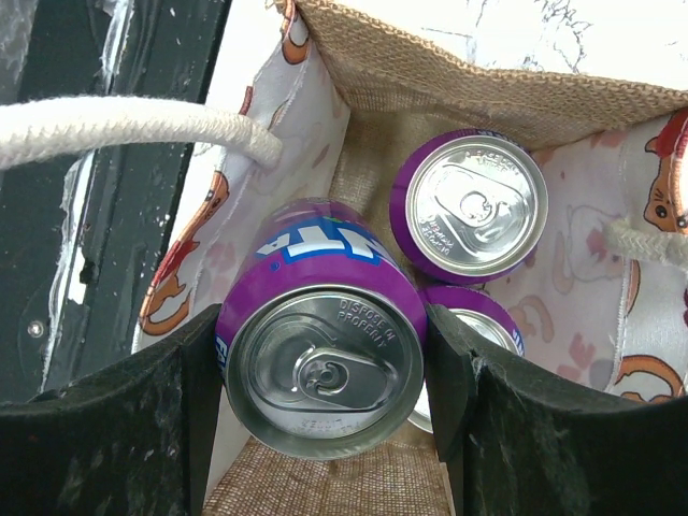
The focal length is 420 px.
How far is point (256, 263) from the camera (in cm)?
12.1
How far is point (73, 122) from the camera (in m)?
0.071
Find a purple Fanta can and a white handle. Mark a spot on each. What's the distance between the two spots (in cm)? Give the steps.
Purple Fanta can: pixel (320, 325), depth ≈ 11.1 cm
White handle: pixel (41, 129), depth ≈ 6.7 cm
Gap in the image plane ≈ 5.7 cm
Depth gap = 11.1 − 6.7 = 4.4 cm
Total distance = √(gap in the image plane² + depth gap²) = √(5.7² + 4.4²) = 7.2 cm
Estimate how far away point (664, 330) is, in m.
0.136
